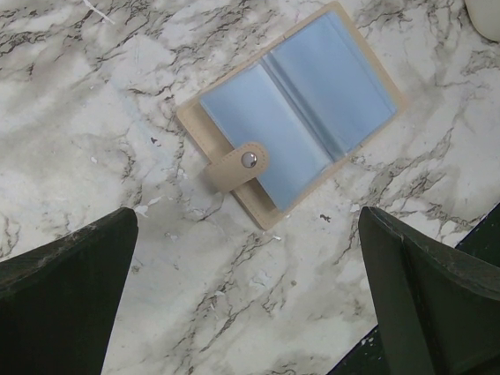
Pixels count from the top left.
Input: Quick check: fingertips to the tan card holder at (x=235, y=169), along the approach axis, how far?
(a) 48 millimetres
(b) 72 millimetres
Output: b
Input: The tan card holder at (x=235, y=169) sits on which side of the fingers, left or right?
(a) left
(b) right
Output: a
